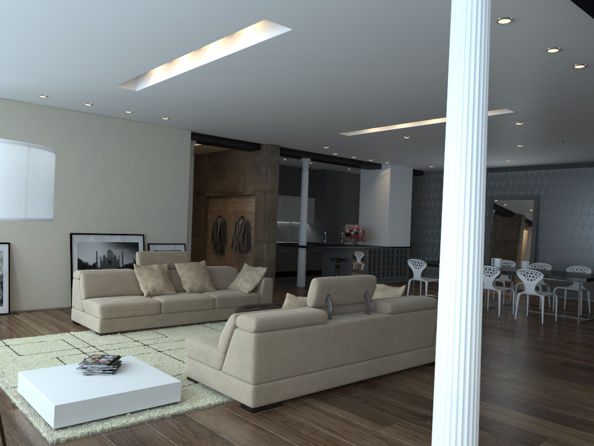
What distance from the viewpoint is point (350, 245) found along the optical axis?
488 inches

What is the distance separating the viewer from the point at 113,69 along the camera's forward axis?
18.3 ft

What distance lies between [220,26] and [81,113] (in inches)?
178

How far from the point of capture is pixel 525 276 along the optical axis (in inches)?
324

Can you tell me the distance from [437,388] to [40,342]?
4.82 meters

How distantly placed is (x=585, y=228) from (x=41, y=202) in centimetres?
1144

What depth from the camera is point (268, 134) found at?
30.3ft

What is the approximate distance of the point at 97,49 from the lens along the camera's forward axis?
4.94 metres

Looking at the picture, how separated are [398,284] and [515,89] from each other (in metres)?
7.68

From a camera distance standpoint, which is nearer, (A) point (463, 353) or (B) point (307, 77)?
(A) point (463, 353)

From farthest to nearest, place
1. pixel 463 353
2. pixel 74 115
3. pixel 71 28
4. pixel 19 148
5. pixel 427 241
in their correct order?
pixel 427 241 > pixel 74 115 > pixel 71 28 > pixel 19 148 > pixel 463 353

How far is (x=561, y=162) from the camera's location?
11.5 m

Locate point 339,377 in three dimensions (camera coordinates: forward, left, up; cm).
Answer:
(432, -36, -129)

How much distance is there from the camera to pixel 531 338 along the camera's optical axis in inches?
269

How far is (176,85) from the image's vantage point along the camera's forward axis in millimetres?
6145

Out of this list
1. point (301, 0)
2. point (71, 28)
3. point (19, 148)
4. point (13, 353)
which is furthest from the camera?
point (13, 353)

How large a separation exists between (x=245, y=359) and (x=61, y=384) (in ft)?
4.33

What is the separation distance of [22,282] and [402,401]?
5.82m

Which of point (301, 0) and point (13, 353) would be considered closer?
point (301, 0)

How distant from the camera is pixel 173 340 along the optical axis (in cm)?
587

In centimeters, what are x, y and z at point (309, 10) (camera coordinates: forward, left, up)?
(386, -9, 159)

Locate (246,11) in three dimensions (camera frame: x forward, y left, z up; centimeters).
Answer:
(391, 38, 161)

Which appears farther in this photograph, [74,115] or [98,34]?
[74,115]
